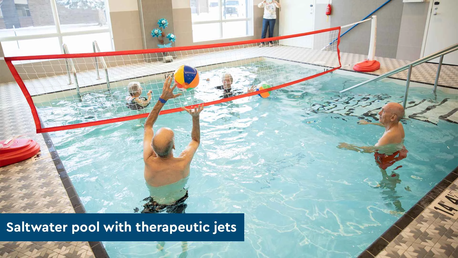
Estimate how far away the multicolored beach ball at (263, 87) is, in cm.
555.5
